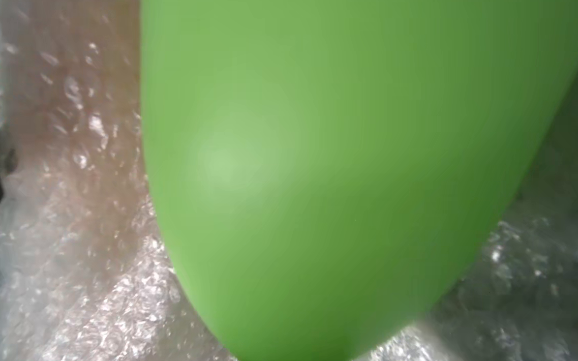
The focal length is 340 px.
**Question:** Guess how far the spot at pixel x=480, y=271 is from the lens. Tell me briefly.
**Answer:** 96 millimeters, roughly.

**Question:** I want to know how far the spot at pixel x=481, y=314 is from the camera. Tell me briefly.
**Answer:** Approximately 97 millimeters.

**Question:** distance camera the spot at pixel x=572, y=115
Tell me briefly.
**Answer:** 84 millimeters or so.

